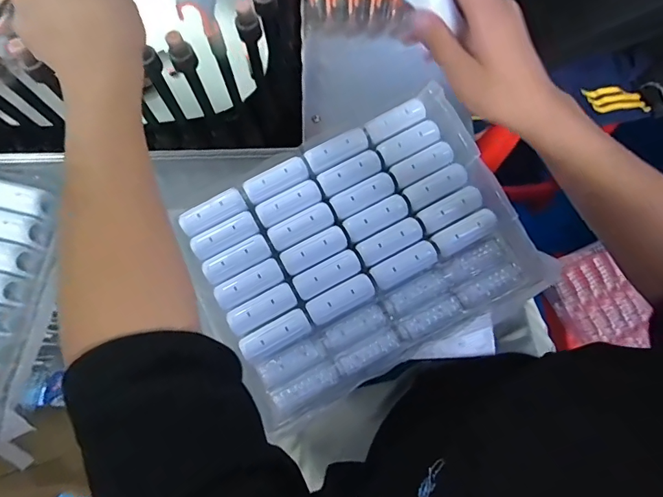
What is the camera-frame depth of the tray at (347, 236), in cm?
50.6
